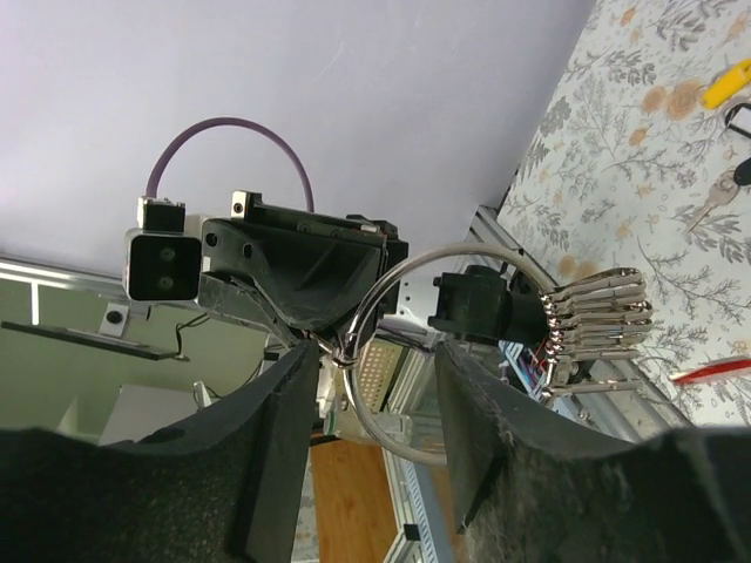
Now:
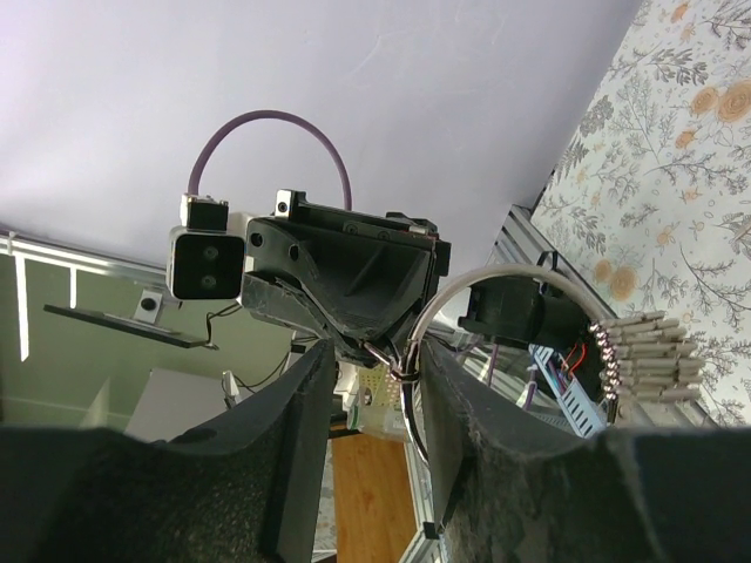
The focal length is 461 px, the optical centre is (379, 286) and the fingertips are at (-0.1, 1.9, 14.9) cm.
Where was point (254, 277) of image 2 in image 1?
[210, 277]
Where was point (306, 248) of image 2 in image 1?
[260, 246]
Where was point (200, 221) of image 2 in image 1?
[156, 222]
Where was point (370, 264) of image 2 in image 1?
[321, 261]
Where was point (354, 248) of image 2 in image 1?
[307, 246]
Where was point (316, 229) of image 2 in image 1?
[271, 229]
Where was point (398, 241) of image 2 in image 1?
[349, 239]
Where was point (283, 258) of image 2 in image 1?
[237, 257]
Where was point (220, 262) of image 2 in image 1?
[177, 263]
